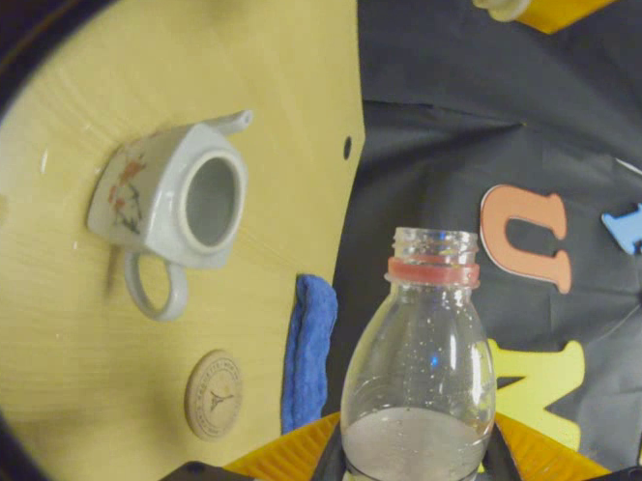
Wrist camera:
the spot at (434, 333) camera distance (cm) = 9.6
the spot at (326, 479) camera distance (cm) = 7.8
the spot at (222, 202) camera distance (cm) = 16.3
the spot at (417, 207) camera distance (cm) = 80.5
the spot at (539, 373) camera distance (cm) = 52.9
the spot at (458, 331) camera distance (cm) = 9.5
